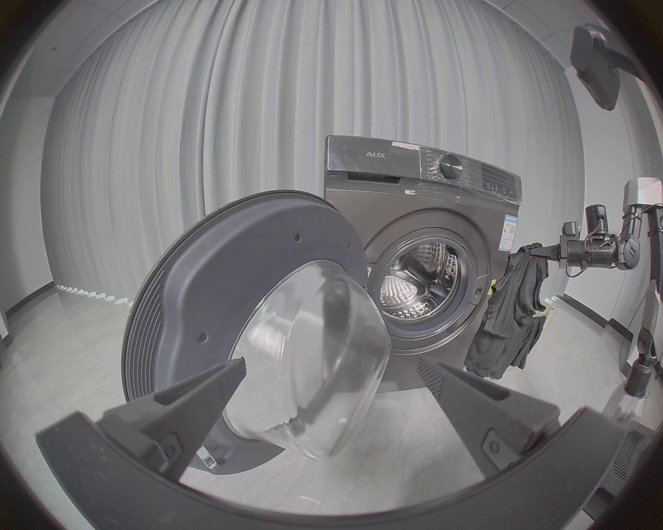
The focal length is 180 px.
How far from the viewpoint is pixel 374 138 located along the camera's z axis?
36.3 centimetres

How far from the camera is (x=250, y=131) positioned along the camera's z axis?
2.489 feet

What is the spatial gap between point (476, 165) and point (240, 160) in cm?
98.1

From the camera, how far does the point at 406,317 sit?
0.625 meters

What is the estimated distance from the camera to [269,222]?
0.159 metres

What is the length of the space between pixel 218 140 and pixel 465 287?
1253 millimetres

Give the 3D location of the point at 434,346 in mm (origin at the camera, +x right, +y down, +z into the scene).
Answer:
(356, 278, 553)

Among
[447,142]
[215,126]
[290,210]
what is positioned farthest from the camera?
[447,142]

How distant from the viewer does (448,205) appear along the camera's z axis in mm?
403

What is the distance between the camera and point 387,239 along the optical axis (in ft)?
1.459

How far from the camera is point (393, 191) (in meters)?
0.396

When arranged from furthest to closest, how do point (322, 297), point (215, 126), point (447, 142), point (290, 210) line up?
point (447, 142) > point (215, 126) > point (322, 297) > point (290, 210)

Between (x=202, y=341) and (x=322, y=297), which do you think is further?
(x=322, y=297)

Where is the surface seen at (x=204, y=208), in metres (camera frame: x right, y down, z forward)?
(-0.679, -0.307, 0.840)

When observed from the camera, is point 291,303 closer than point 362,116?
Yes

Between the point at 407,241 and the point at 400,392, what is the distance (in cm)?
61.8

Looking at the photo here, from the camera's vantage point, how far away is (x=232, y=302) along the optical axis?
14.0cm

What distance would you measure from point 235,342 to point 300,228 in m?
0.132

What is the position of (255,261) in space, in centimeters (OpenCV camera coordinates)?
(-6.6, -0.3, 15.4)

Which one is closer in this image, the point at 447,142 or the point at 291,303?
the point at 291,303

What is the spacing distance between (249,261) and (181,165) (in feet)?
3.610

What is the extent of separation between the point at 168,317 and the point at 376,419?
28.69 inches

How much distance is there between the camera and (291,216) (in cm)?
17.9
